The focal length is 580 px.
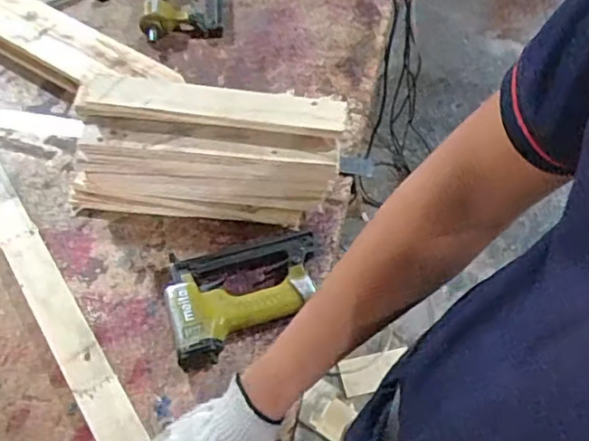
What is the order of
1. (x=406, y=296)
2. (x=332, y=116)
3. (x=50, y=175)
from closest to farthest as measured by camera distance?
(x=406, y=296) → (x=332, y=116) → (x=50, y=175)

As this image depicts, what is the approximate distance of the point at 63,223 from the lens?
725mm

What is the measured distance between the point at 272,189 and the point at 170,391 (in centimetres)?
25.1

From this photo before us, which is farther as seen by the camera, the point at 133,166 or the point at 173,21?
the point at 173,21

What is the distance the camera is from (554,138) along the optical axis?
330 millimetres

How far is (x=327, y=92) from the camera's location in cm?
85.9

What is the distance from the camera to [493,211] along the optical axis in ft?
1.391

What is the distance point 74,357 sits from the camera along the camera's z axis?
60.5 cm

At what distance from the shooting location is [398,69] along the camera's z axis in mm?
1576

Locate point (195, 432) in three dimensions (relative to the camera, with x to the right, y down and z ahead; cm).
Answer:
(-8.4, 17.9, 48.6)

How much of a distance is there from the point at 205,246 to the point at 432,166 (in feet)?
1.181

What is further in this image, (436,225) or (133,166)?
(133,166)

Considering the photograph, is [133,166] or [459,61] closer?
[133,166]

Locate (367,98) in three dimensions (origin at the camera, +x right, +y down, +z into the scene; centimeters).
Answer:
(10.7, -17.9, 84.7)

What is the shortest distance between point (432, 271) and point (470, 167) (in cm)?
8.8

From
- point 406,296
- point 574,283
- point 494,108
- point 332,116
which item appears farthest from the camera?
point 332,116

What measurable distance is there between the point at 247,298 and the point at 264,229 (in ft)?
0.370

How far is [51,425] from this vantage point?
22.91 inches

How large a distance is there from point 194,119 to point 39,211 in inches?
9.92

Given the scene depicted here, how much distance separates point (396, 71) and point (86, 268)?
1138 millimetres

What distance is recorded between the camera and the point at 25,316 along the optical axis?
64.3 cm

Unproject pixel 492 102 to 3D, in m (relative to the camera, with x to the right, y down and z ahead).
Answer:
(0.136, -0.081, 0.395)

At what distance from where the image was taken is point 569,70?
31.1 cm
